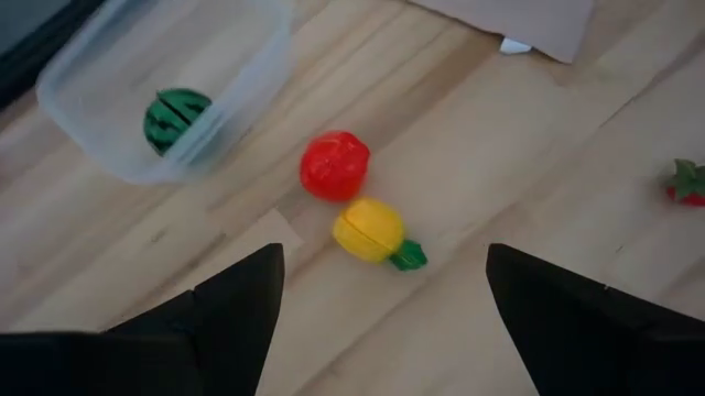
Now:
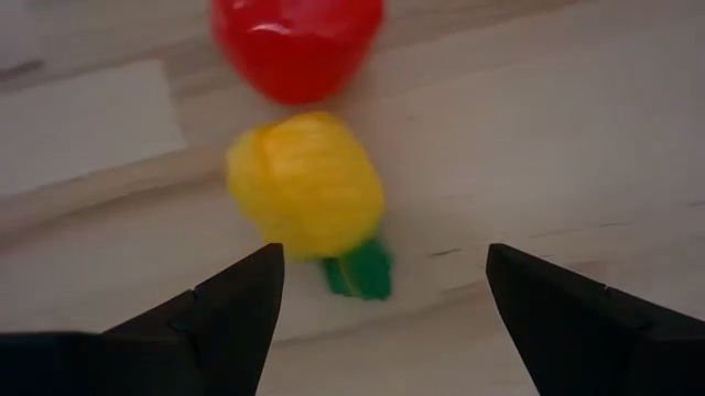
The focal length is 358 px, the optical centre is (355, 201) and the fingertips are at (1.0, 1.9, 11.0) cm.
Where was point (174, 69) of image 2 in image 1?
[282, 209]
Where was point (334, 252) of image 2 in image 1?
[394, 250]
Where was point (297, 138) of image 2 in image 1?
[360, 210]
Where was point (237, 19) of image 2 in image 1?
[314, 176]
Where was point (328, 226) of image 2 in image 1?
[387, 239]
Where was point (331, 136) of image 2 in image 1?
[372, 204]
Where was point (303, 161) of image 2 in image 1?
[366, 218]
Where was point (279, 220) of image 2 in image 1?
[368, 244]
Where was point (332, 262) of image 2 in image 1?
[394, 256]
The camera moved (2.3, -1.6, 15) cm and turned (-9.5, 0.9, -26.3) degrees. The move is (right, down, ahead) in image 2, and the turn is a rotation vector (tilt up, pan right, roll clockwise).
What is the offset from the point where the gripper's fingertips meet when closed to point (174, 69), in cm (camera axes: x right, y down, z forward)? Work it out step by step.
In image 1: (282, 209)
Lens distortion: small
Without the rotation = (282, 209) rotated by (9.5, -0.9, 26.3) degrees = (293, 116)
Parallax in x = 293 - 174 = 119 px
Pixels from centre = 293 - 355 = -62 px
Depth = (focal length * move right - pixels from centre * move ahead) / parallax = (358 * 2.3 - (-62) * 15) / 119 = (823.4 - (-930)) / 119 = 1753.4 / 119 = 14.7 cm
Right of the camera = (x - centre x) * depth / focal length = (174 - 355) * 14.7 / 358 = -7.4 cm
Down from the camera = (y - centre y) * depth / focal length = (69 - 201) * 14.7 / 358 = -5.4 cm
Offset = (right, down, depth) - fingertips = (-7.4, -5.4, 14.7) - (1.0, 1.9, 11.0) = (-8.4, -7.3, 3.7) cm
If I closed now, would that point be between the fingertips? no
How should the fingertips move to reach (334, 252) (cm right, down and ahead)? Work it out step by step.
In image 1: (394, 250)
Lens distortion: small
Without the rotation = (394, 250) rotated by (9.5, -0.9, 26.3) degrees = (376, 203)
Parallax in y = 203 - 252 = -49 px
Pixels from centre = 203 - 201 = 2 px
Depth = (focal length * move down - pixels from centre * move ahead) / parallax = (358 * (-1.6) - 2 * 15) / (-49) = (-572.8 - 30) / (-49) = -602.8 / (-49) = 12.3 cm
Right of the camera = (x - centre x) * depth / focal length = (334 - 355) * 12.3 / 358 = -0.7 cm
Down from the camera = (y - centre y) * depth / focal length = (252 - 201) * 12.3 / 358 = 1.8 cm
Offset = (right, down, depth) - fingertips = (-0.7, 1.8, 12.3) - (1.0, 1.9, 11.0) = (-1.7, -0.1, 1.3) cm
If I closed now, would that point be between the fingertips? maybe
